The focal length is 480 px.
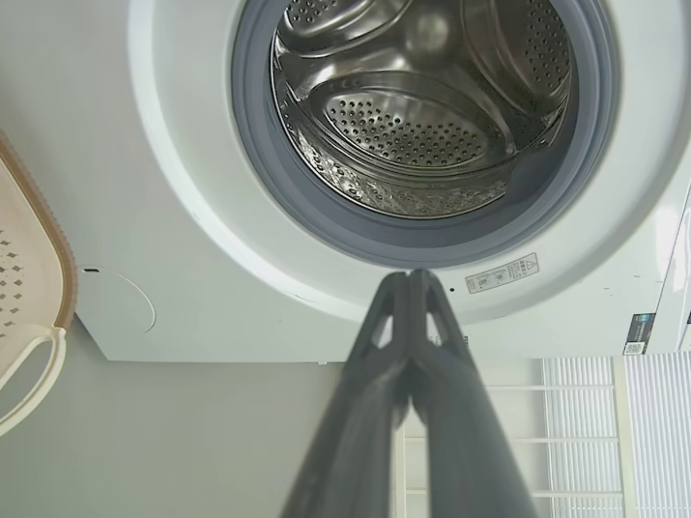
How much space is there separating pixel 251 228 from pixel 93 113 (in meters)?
0.18

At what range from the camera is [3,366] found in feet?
1.45

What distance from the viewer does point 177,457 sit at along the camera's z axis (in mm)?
900

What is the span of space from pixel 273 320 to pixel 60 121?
29.3 centimetres

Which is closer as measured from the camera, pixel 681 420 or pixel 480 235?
pixel 480 235

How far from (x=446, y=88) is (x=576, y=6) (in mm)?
397

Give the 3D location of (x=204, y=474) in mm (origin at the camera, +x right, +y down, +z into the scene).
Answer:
(-273, 420, 970)

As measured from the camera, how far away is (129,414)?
2.591 feet

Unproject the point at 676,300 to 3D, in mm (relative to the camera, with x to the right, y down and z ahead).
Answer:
(363, 46, 474)

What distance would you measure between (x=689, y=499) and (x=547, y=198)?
1.69m

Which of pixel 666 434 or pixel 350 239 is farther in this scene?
pixel 666 434

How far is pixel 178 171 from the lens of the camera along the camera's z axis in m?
0.50

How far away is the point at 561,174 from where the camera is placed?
1.396 feet

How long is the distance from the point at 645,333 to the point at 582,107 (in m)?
0.28

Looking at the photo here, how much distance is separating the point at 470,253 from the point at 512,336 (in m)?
0.12

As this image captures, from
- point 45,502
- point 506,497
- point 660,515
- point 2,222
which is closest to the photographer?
point 506,497

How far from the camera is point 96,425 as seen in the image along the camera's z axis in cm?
72.1

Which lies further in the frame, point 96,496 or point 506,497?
point 96,496

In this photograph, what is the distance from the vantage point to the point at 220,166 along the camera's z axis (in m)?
0.49

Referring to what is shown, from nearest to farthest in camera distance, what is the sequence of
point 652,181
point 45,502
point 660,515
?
point 652,181
point 45,502
point 660,515

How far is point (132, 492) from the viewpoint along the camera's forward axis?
0.78 metres

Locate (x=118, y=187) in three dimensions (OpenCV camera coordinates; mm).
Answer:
(-227, -72, 513)

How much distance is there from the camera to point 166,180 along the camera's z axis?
49.6cm
